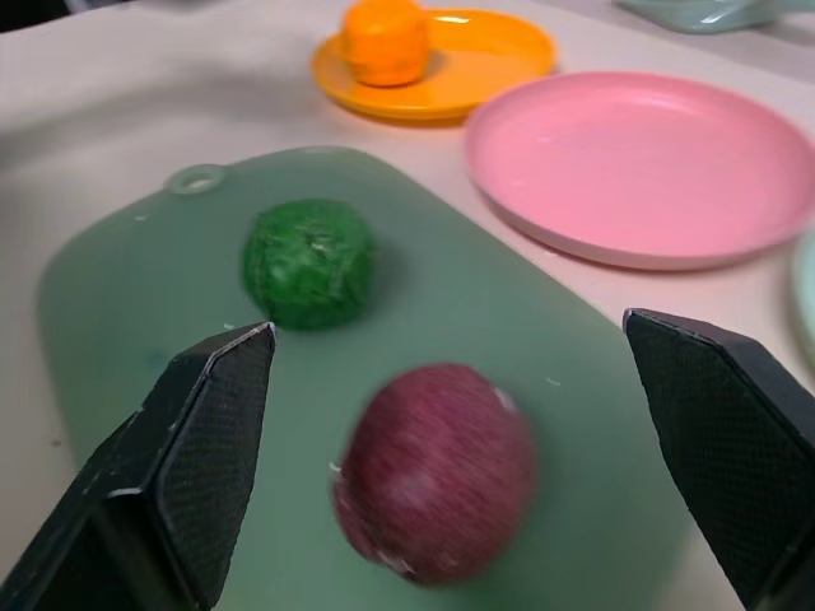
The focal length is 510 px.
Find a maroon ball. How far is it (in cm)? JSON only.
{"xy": [438, 471], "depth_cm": 12.7}
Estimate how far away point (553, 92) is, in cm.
36.1
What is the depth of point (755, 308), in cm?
22.5
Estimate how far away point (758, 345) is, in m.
0.074
